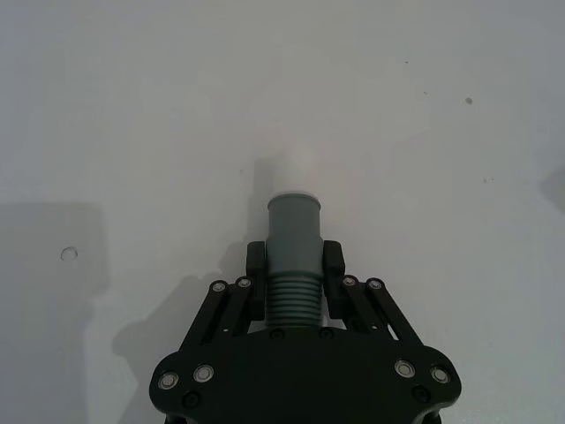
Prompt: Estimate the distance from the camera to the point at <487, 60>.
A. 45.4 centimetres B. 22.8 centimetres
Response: B

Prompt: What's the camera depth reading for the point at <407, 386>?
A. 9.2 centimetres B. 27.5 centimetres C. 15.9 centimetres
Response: A

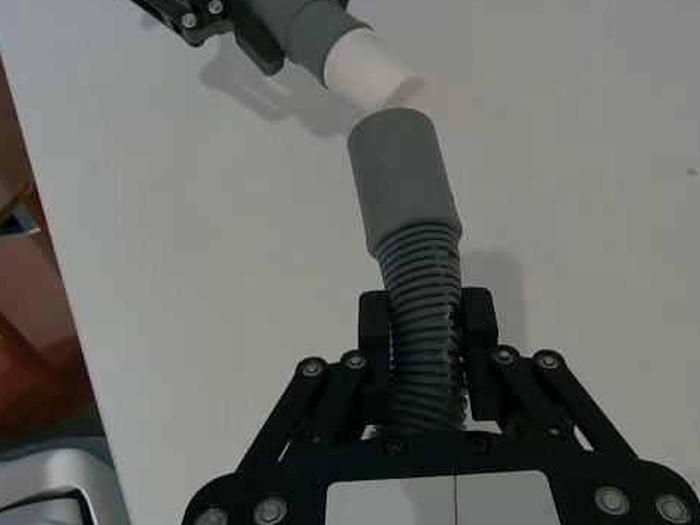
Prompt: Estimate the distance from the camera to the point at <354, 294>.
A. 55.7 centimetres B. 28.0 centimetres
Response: B

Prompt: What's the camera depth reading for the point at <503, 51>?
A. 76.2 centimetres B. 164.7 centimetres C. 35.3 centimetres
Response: C

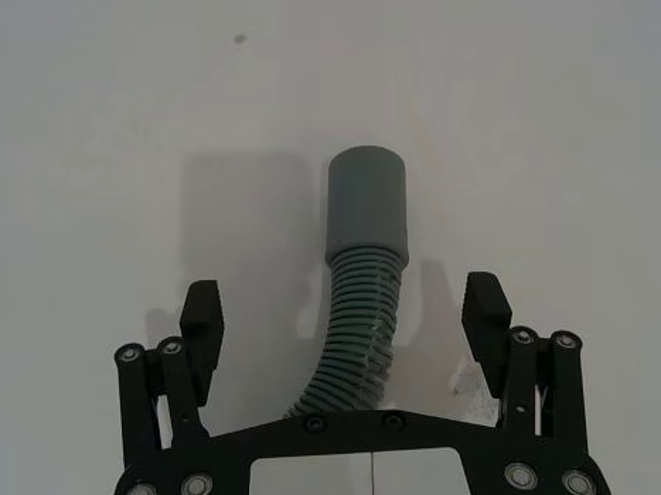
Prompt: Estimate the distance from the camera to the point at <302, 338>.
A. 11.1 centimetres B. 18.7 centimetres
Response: B

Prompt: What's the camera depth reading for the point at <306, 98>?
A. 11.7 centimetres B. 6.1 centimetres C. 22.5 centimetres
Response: C

